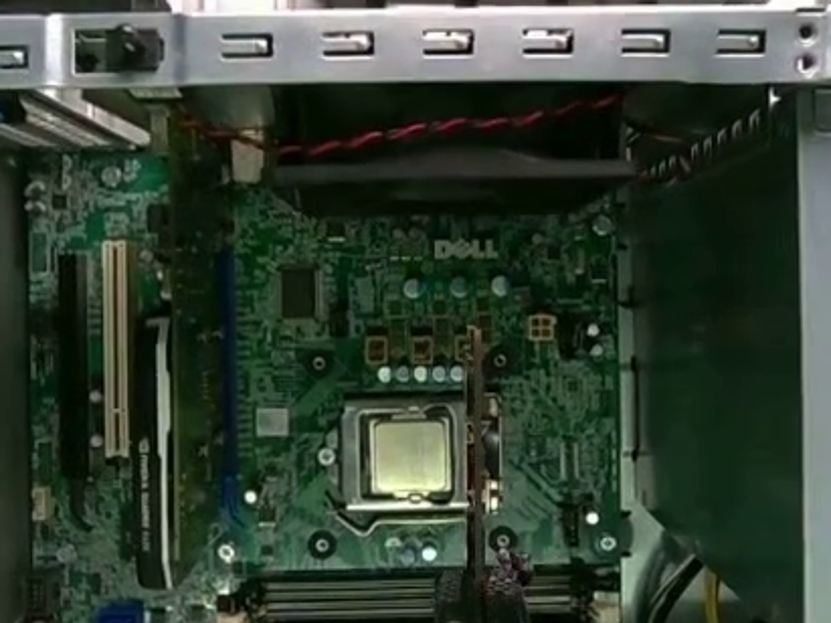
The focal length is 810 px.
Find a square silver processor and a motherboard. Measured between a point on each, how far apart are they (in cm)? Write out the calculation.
Square silver processor: pixel (401, 441), depth ≈ 32.8 cm
Motherboard: pixel (253, 439), depth ≈ 33.2 cm
Offset across the image ≈ 6.1 cm
Depth offset = 33.2 - 32.8 = 0.4 cm
Distance = √(offset across the image² + depth offset²) = √(6.1² + 0.4²) = 6.1 cm
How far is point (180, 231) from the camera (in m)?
0.267
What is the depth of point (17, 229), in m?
0.327
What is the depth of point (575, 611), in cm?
33.0
